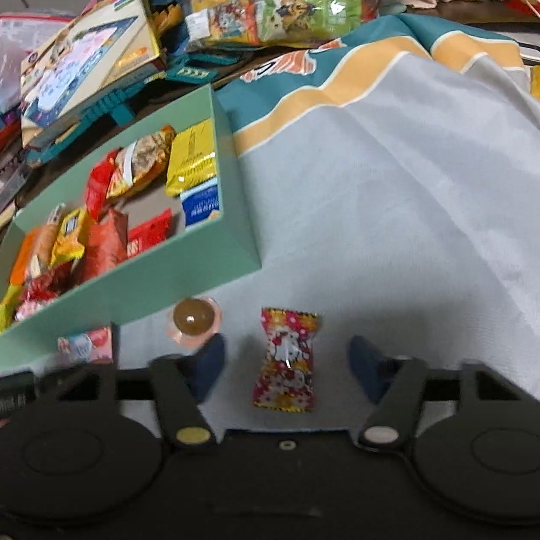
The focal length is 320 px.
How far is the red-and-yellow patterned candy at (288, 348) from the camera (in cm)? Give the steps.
True span ≈ 5.9 cm
Edges: (282, 411), (292, 310)
Span in the image = √((292 - 282)² + (411 - 310)²) = 101 px
Distance from the camera = focal length · true span / span in the image = 320 · 5.9 / 101 = 18.7 cm
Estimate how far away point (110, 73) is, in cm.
40.7
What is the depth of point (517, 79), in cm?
28.3
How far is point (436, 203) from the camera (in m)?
0.207
